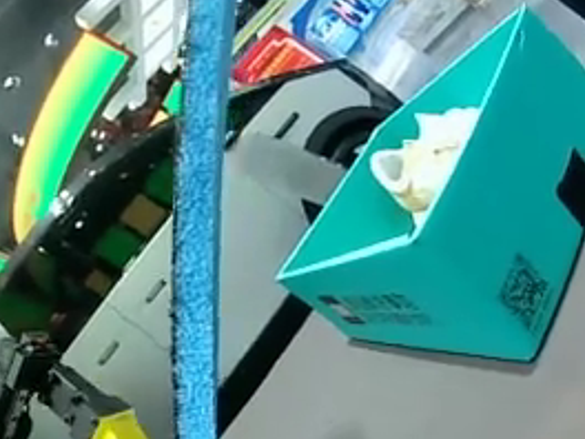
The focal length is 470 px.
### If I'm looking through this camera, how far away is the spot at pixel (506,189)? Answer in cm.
33 centimetres.

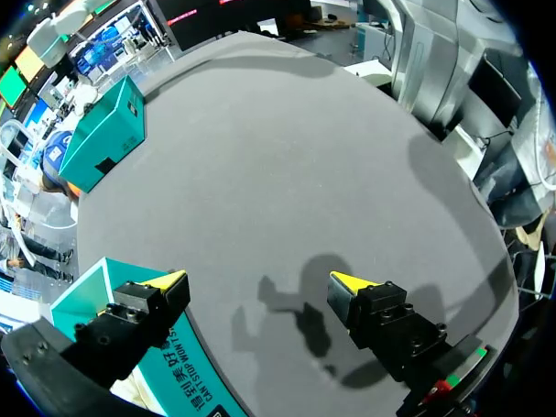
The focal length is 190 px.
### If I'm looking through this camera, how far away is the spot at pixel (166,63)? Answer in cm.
261 centimetres.

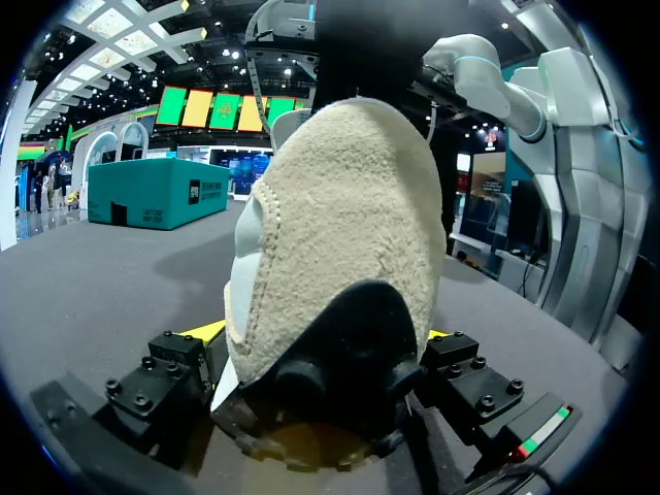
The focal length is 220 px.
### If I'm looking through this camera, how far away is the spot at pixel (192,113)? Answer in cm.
443 centimetres.

